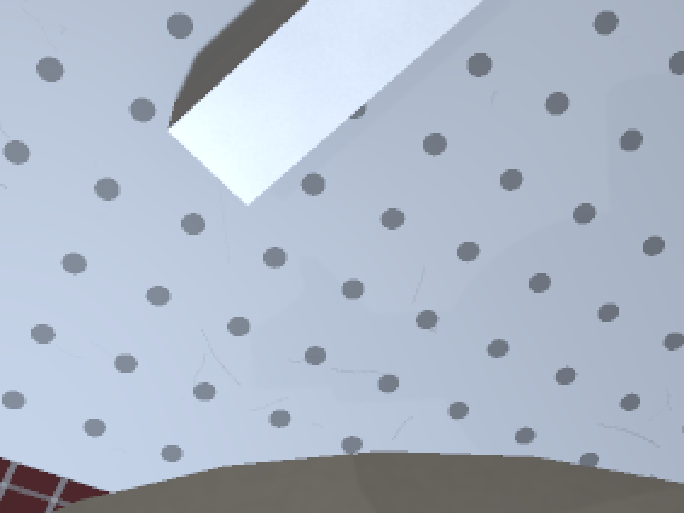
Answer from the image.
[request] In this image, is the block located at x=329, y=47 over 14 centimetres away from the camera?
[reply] yes
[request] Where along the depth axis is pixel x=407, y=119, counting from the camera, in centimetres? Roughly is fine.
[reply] 25 centimetres
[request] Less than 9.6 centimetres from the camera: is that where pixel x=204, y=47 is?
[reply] no
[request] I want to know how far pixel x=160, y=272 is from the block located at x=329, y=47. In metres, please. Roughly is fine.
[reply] 0.08 metres
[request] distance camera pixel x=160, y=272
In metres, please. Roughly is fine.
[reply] 0.26 metres
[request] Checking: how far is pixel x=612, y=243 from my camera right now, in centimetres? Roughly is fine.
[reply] 26 centimetres
